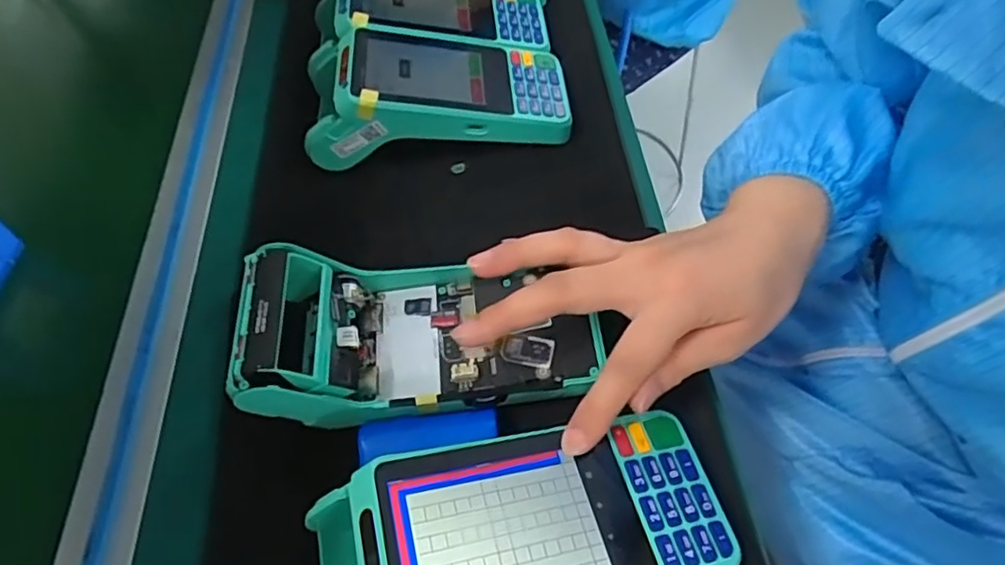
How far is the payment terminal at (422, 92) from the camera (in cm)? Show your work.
Edge pixels: (304, 137), (570, 105)
Actual span ≈ 18.1 cm
Apparent span = √((570 − 304)² + (137 − 105)²) = 268 px
Focal length ≈ 620 px
Distance from the camera = focal length × actual span / apparent span = 620 × 18.1 / 268 = 41.9 cm
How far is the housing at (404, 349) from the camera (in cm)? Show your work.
Edge pixels: (235, 328), (598, 371)
Actual span ≈ 17.8 cm
Apparent span = √((598 − 235)² + (371 − 328)²) = 366 px
Distance from the camera = focal length × actual span / apparent span = 620 × 17.8 / 366 = 30.2 cm
